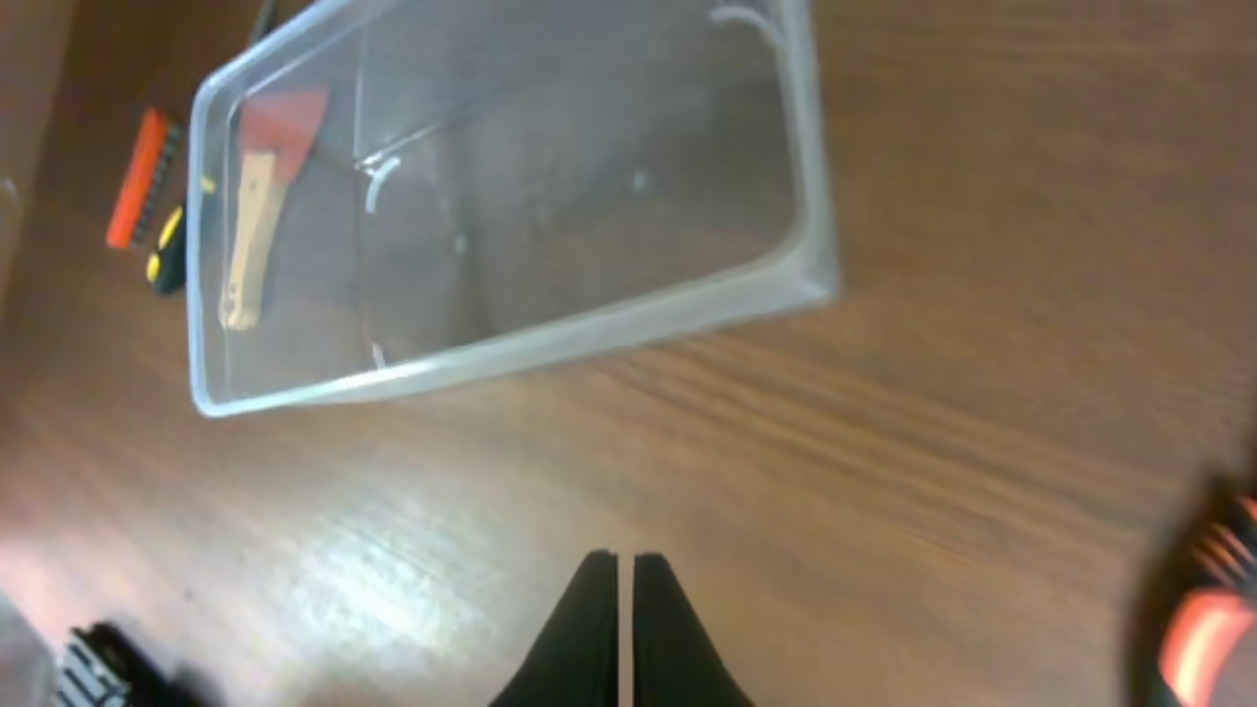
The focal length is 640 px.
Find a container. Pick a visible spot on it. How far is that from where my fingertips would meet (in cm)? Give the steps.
Where the fingertips would meet: pixel (621, 585), depth ≈ 9.5 cm
Container: pixel (556, 203), depth ≈ 34.6 cm
Ahead = object depth - fingertip depth = 34.6 - 9.5 = 25.1 cm
Right of the fingertips ≈ -3.6 cm
Down from the fingertips ≈ -11.5 cm
Straight-line distance = √(ahead² + right² + down²) = √(25.1² + (-3.6)² + (-11.5)²) = 27.8 cm
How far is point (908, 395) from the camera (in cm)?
25.3
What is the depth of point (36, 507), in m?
0.601
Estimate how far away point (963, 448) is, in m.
0.242
